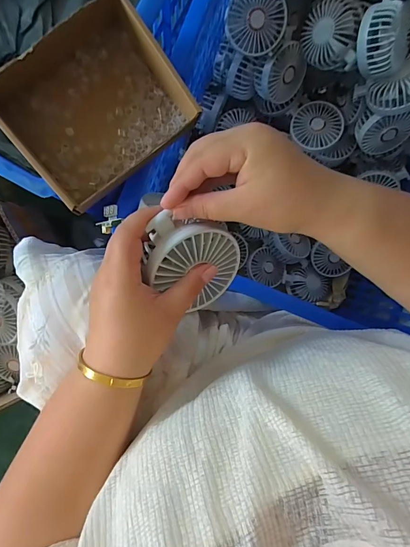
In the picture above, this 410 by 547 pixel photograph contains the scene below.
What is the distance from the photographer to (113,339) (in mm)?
271

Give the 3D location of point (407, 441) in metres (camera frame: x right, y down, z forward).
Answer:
(0.123, 0.102, 0.221)

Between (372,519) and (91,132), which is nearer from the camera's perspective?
(372,519)

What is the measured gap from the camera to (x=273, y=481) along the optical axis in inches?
8.66

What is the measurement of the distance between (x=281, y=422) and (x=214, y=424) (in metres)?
0.052

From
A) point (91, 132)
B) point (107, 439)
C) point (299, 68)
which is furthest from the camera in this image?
point (299, 68)

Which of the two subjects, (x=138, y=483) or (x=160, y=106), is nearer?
(x=138, y=483)

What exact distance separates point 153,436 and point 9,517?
13.8 cm

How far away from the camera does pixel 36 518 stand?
0.896ft

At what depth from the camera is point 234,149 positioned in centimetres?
25.1

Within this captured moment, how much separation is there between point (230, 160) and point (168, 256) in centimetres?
8.7

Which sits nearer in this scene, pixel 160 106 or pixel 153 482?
pixel 153 482

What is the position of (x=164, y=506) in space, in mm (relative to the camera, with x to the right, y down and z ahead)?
(-26, 149, 224)

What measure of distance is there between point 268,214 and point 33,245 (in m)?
0.294

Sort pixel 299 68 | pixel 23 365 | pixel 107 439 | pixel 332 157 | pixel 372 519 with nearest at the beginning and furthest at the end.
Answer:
pixel 372 519
pixel 107 439
pixel 23 365
pixel 299 68
pixel 332 157

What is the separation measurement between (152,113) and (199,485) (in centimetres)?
34.9

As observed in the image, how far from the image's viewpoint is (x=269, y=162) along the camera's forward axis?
0.249 meters

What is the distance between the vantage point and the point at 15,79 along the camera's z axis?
0.330 meters

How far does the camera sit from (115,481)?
0.266 metres

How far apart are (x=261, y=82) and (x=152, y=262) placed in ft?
1.382

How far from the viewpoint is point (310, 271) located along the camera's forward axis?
2.471 feet

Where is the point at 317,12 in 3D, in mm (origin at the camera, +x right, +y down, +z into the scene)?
(157, -367, 528)

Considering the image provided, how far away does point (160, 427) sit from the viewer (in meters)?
0.285
